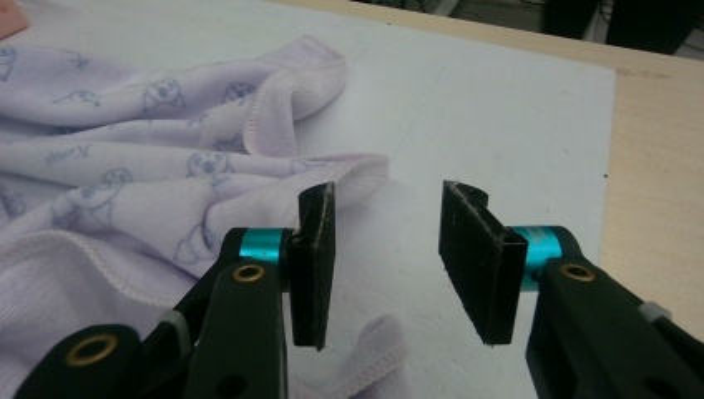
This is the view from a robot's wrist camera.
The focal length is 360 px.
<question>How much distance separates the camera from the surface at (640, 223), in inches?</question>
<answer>8.6 in</answer>
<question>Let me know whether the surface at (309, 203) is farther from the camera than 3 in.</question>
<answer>yes</answer>
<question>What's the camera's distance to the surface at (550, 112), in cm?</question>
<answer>25.8 cm</answer>
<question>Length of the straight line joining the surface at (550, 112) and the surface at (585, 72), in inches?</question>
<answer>2.6 in</answer>
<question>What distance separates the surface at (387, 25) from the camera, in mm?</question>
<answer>343 mm</answer>
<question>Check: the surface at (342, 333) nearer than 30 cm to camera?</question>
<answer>yes</answer>
